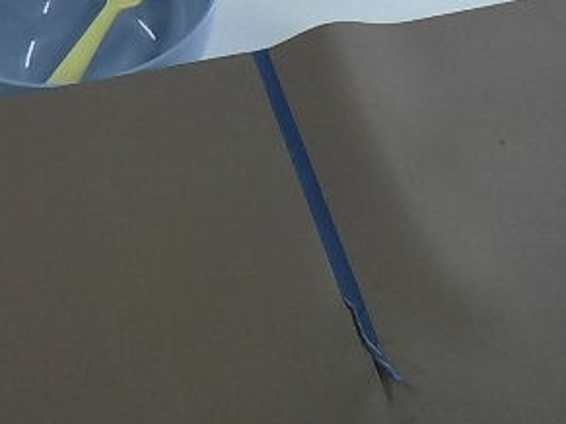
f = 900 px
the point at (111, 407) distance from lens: 435 mm
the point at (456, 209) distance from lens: 503 mm
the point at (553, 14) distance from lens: 597 mm
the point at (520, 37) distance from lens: 584 mm
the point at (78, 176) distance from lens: 519 mm
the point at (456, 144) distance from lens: 531 mm
